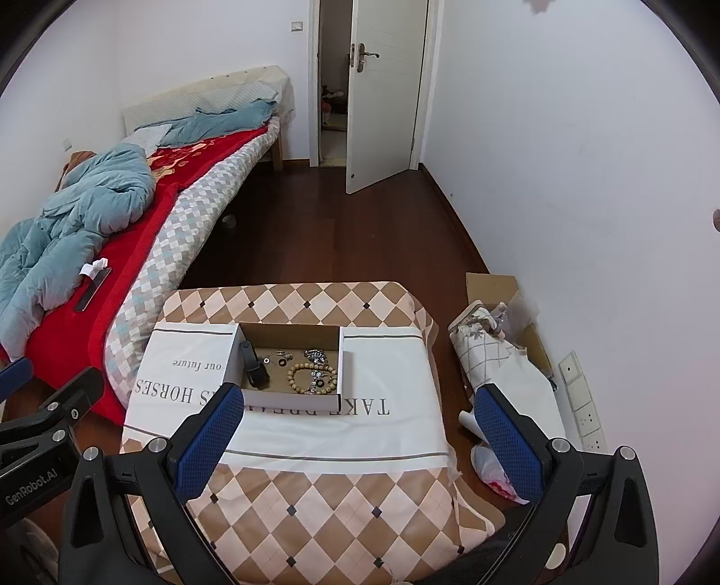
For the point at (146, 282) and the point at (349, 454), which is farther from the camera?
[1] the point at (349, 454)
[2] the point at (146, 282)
[2] the point at (146, 282)

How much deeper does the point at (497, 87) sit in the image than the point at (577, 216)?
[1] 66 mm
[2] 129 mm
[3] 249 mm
[3] 249 mm

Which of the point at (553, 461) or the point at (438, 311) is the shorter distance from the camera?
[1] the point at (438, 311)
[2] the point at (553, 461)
[2] the point at (553, 461)

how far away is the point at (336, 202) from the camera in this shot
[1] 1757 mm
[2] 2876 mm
[1] 1757 mm

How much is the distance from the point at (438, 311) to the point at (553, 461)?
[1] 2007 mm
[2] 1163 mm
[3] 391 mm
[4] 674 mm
[2] 1163 mm

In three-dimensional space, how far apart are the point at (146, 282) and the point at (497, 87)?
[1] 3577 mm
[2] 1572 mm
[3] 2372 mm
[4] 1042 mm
[2] 1572 mm

